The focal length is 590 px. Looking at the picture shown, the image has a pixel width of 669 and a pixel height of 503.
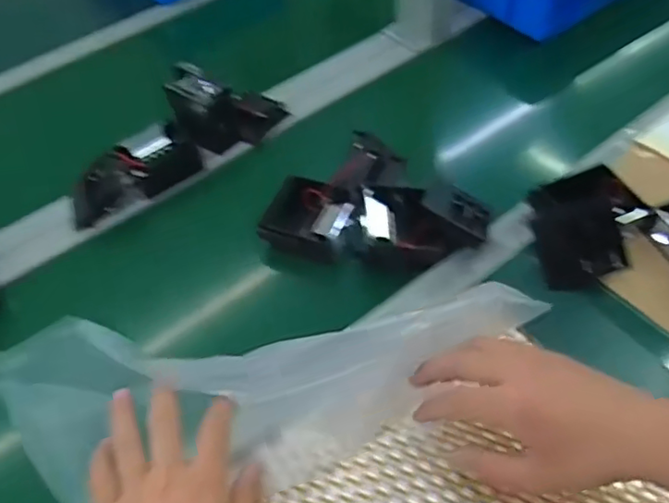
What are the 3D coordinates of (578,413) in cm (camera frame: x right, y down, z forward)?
(15.5, 10.3, 37.6)

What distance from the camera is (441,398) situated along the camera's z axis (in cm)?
41.3

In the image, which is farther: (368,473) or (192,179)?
(192,179)

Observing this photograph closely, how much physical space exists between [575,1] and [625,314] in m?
0.504

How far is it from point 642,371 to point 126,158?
630 millimetres

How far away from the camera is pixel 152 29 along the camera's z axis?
101.3 cm

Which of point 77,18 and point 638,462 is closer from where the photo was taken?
point 638,462

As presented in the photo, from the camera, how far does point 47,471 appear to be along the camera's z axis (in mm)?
417

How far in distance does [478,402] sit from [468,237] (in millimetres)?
244

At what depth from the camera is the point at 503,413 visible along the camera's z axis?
38.6 centimetres

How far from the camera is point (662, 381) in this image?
567mm

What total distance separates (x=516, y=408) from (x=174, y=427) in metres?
0.237

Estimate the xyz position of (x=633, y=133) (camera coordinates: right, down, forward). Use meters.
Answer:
(0.359, -0.142, 0.714)

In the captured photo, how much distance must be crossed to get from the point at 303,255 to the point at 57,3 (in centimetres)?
109.8

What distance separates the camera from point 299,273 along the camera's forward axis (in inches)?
27.67

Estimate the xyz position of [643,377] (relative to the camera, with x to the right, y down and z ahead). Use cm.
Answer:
(30.1, 12.3, 57.9)

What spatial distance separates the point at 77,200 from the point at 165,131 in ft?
0.463

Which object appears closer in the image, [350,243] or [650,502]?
[650,502]

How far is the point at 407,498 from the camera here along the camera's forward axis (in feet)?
1.469

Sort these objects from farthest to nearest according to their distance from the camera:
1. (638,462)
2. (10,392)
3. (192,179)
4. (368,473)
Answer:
(192,179)
(368,473)
(10,392)
(638,462)

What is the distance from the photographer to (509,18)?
883 mm

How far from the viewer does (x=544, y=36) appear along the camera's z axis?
2.912ft

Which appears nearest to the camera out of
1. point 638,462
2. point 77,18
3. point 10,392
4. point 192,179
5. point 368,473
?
point 638,462
